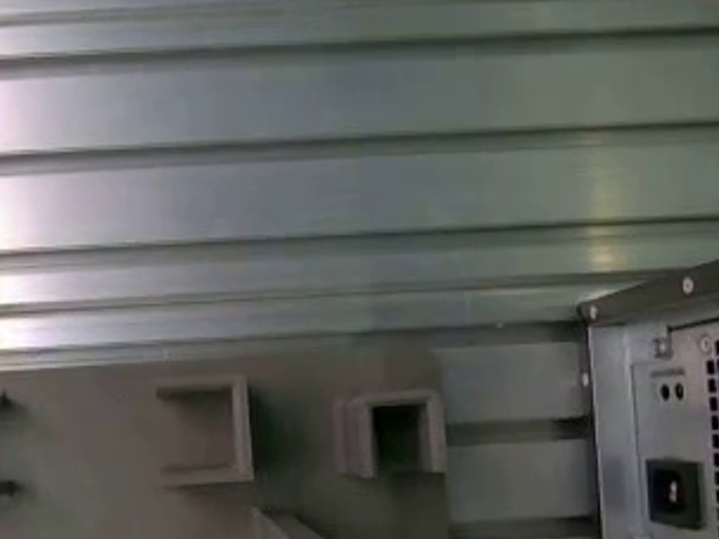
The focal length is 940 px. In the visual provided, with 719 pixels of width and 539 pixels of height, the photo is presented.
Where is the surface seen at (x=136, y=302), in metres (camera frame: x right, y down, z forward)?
(-0.090, 0.013, 0.372)

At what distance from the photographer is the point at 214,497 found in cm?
35.8

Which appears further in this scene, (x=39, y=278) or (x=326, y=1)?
(x=326, y=1)

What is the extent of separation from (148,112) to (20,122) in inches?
2.06

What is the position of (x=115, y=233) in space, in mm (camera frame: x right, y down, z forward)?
(-99, -15, 375)

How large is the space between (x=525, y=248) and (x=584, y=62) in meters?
0.082

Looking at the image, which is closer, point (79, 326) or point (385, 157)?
point (79, 326)

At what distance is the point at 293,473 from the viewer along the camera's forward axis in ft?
1.200

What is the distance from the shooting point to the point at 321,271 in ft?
1.271

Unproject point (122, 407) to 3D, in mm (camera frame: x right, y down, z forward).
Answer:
(-93, 53, 358)

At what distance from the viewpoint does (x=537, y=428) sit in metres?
0.393

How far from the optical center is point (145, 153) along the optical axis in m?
0.383

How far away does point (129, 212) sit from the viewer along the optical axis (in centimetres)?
37.7

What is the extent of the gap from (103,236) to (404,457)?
0.148m

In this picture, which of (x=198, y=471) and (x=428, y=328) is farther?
(x=428, y=328)

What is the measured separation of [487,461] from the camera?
38.5 centimetres

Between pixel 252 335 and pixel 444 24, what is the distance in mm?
152

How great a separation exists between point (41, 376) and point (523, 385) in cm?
19.4

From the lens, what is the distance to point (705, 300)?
32.6cm

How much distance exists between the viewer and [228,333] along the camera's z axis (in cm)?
37.6

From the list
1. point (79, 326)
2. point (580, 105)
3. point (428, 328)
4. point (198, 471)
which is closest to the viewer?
point (198, 471)

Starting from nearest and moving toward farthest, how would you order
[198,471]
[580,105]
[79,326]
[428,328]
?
[198,471] < [79,326] < [428,328] < [580,105]

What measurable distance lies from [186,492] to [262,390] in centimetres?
5.0
